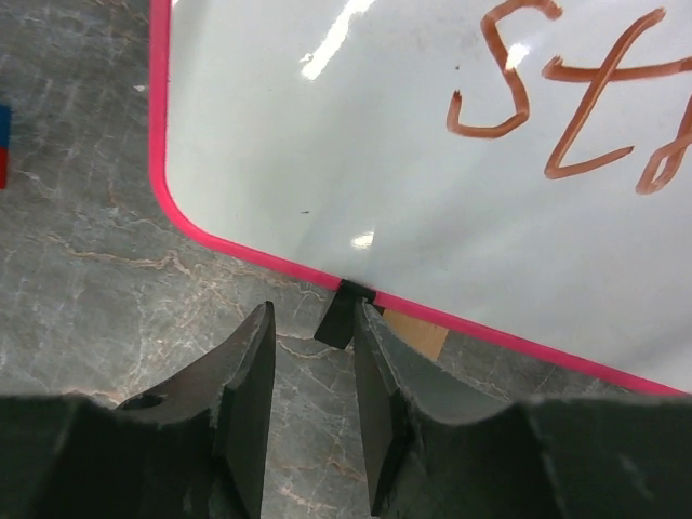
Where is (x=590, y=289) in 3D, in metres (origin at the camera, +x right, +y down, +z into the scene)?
(0.075, 0.009, 0.148)

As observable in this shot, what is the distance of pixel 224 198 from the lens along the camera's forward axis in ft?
0.49

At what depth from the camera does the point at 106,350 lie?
198mm

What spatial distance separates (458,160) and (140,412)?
103 millimetres

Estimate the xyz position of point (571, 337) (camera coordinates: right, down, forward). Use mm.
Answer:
(75, 26, 160)

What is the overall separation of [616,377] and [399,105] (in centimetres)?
12.2

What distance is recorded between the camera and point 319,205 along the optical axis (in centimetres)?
14.8

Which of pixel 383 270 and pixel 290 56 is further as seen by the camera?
pixel 383 270

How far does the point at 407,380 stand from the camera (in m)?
0.09

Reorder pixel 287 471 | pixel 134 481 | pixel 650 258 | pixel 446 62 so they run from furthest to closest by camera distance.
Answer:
pixel 287 471
pixel 650 258
pixel 446 62
pixel 134 481

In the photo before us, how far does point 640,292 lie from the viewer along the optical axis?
14.5cm

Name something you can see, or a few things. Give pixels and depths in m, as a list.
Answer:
- whiteboard [469,238]: 0.145 m

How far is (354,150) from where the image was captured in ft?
0.44

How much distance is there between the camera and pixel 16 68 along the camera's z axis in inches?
8.30

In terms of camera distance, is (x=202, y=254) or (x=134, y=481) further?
(x=202, y=254)

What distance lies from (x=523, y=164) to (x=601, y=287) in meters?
0.05

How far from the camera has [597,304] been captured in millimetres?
150

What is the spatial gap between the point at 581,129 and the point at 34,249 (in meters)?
0.22
